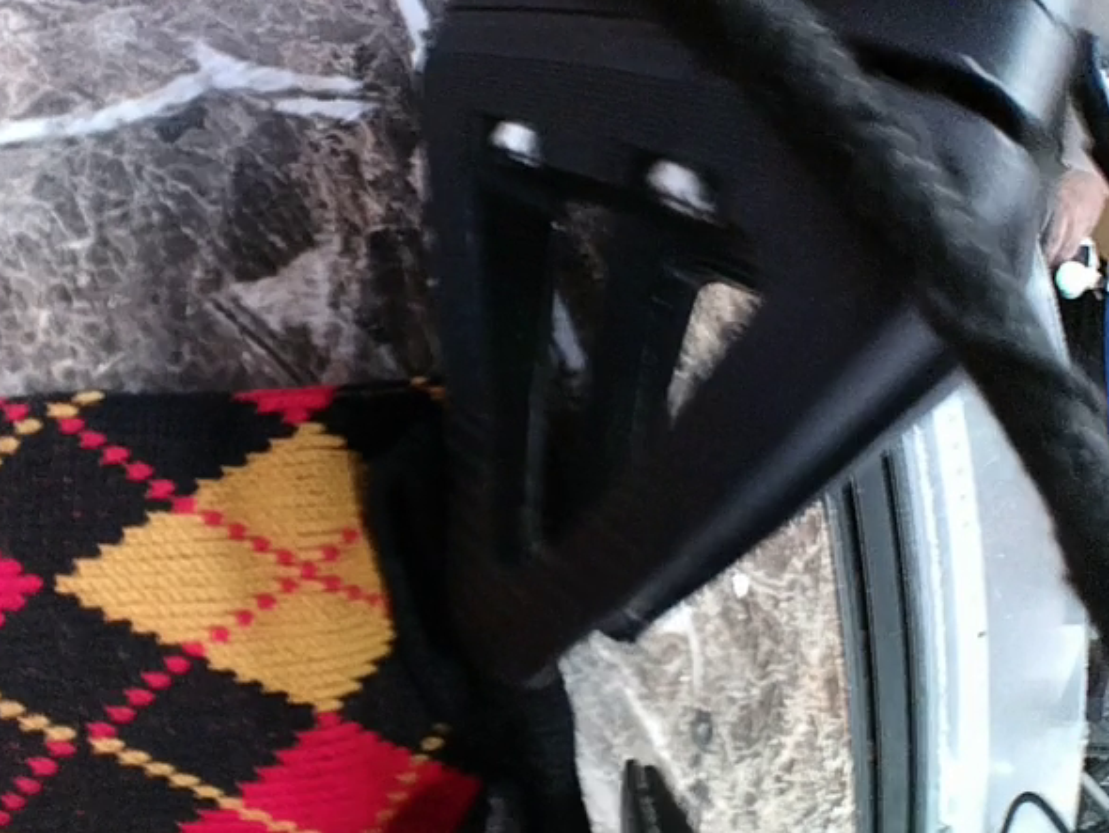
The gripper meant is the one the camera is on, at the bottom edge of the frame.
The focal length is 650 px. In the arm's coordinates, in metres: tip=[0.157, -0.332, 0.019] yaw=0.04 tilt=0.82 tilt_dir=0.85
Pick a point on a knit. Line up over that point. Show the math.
Knit: pixel (203, 722)
Spot straight below the gripper: (573, 794)
Error right in the image ≈ -0.053 m
Error up in the image ≈ 0.018 m
Image right, in the arm's axes = (cos(yaw), sin(yaw)) = (cos(0.04), sin(0.04)) = (0.999, 0.040)
Image up, in the arm's axes = (-sin(yaw), cos(yaw)) = (-0.040, 0.999)
Move = error right · image right + error up · image up = -0.053 · (0.999, 0.040) + 0.018 · (-0.040, 0.999) = (-0.054, 0.016) m
New position = tip + move = (0.157, -0.332) + (-0.054, 0.016) = (0.103, -0.316) m
Distance to move = √((-0.054)² + 0.016²) = 0.056 m
Lined up before the move (within 0.02 m)? 0.056 ≥ 0.02, so no
